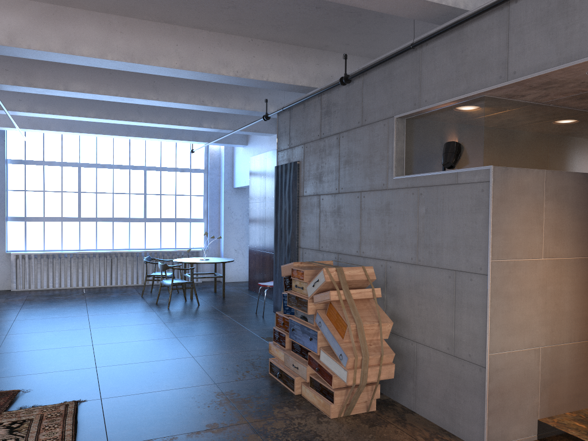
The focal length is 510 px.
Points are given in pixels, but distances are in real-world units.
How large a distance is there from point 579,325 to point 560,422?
31.5 inches

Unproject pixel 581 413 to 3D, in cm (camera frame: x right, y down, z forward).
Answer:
(219, 149, 418)

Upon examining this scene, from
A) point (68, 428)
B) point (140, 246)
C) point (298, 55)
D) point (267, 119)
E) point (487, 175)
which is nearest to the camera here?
point (487, 175)

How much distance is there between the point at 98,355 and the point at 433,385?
4196mm

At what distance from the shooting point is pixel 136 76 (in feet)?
24.5

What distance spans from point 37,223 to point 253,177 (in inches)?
206

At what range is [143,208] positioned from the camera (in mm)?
12980

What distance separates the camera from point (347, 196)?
5.72 meters

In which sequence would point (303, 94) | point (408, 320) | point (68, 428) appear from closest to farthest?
point (68, 428) < point (408, 320) < point (303, 94)

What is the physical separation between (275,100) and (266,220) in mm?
3294

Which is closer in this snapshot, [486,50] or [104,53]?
[486,50]

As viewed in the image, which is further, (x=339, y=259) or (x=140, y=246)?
(x=140, y=246)

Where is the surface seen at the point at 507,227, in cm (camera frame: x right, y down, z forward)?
(145, -3, 383)

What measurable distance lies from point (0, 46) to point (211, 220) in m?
8.56

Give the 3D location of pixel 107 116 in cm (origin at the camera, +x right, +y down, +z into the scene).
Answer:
(-375, -207, 917)

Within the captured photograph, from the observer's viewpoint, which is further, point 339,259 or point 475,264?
point 339,259

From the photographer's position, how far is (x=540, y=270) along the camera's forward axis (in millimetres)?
4002

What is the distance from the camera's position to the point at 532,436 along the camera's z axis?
4.02 meters

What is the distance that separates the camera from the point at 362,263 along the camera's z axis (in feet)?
17.8

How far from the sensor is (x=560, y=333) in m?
4.12

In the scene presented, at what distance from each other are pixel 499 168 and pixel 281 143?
427cm

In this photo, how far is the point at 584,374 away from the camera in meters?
4.26

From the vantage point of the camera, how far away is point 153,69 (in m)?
5.97
